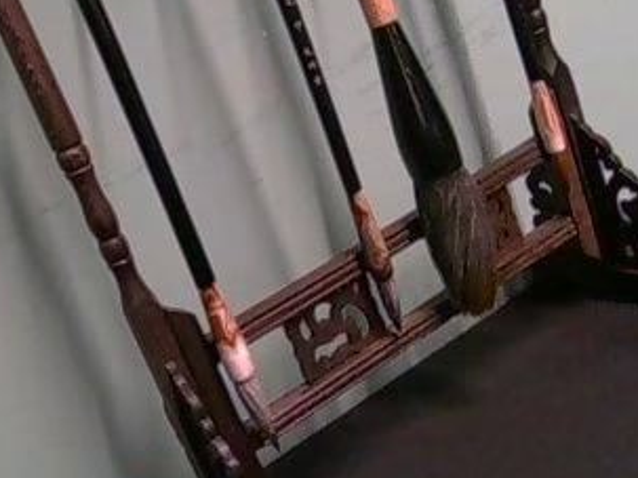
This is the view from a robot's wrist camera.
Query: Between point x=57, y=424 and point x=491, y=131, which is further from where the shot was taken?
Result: point x=491, y=131
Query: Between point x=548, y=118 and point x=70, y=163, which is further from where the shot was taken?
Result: point x=548, y=118
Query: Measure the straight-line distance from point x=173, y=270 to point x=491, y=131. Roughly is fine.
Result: 25 centimetres
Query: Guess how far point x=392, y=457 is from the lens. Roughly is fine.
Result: 52 centimetres
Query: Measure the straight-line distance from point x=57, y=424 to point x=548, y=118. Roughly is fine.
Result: 35 centimetres
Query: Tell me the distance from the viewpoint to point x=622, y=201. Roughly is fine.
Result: 54 centimetres
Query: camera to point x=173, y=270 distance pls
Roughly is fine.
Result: 51 centimetres
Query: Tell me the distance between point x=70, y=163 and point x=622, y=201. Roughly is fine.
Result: 35 centimetres
